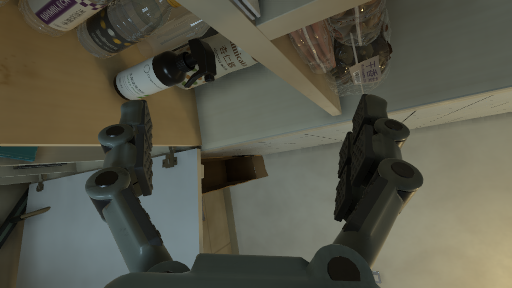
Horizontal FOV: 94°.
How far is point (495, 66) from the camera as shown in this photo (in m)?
0.410

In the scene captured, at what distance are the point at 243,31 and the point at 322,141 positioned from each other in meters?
1.430

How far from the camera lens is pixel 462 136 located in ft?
5.267

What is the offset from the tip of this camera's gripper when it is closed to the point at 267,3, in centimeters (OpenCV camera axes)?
(0.9, -6.4, -1.0)

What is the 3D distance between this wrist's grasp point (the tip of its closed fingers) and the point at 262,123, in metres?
0.455

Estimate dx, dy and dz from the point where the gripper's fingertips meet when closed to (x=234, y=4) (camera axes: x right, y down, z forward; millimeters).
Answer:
(-8, -53, -27)

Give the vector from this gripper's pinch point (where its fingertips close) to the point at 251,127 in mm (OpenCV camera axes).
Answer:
(-9, -27, 467)

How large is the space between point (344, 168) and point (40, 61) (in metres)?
0.464

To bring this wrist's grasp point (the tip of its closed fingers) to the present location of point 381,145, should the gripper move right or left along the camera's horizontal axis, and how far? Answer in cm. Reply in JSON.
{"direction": "right", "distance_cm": 5.3}

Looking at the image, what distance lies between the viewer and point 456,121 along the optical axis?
1.620m

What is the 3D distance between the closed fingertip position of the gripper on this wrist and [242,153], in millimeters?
1295

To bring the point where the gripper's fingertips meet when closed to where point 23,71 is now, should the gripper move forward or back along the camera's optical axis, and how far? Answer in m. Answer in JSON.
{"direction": "forward", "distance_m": 0.202}

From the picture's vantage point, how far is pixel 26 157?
1.853ft

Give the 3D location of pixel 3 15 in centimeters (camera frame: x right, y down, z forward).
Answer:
(-35.3, -17.9, 33.8)

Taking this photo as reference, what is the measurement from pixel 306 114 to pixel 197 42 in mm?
280

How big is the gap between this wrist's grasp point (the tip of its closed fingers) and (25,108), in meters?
0.379

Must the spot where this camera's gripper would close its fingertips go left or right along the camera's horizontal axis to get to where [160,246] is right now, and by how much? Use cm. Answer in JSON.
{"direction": "left", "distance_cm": 2.8}

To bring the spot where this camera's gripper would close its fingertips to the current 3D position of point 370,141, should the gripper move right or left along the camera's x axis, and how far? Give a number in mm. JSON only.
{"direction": "right", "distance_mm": 50}

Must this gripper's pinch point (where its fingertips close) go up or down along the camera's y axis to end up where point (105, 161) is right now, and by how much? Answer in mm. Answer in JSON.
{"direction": "down", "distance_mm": 22}

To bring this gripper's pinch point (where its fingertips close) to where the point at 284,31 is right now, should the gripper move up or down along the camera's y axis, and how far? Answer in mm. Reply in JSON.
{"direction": "up", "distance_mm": 54}
